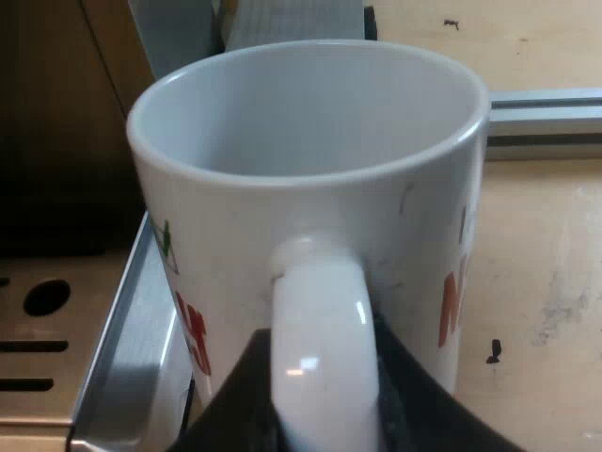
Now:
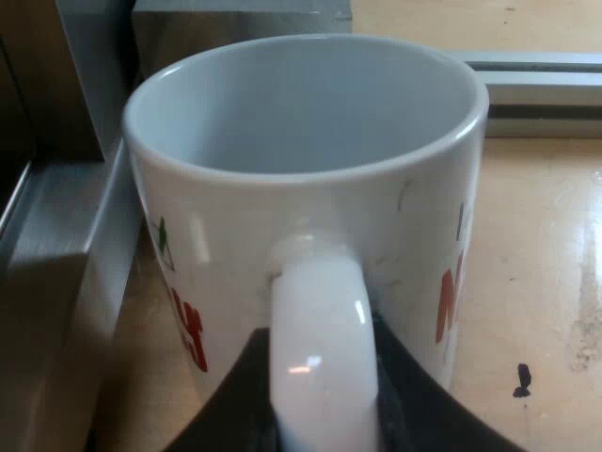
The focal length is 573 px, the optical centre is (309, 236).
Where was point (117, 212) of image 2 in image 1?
hidden
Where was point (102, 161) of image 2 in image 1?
hidden
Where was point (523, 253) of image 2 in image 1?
[508, 256]
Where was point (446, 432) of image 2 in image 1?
on the gripper
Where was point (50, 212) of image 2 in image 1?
hidden
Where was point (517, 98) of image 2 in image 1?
[513, 130]
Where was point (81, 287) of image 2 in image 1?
hidden
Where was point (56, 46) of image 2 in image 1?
hidden
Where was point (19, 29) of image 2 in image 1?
hidden
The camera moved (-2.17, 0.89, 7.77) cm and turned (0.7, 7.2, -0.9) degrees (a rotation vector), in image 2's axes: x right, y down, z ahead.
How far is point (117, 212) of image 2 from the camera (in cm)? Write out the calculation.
In image 1: hidden, so can't triangulate
Estimated depth ≈ 18.4 cm
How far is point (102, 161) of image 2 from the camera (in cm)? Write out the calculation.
In image 1: hidden, so can't triangulate
Estimated depth ≈ 18.8 cm
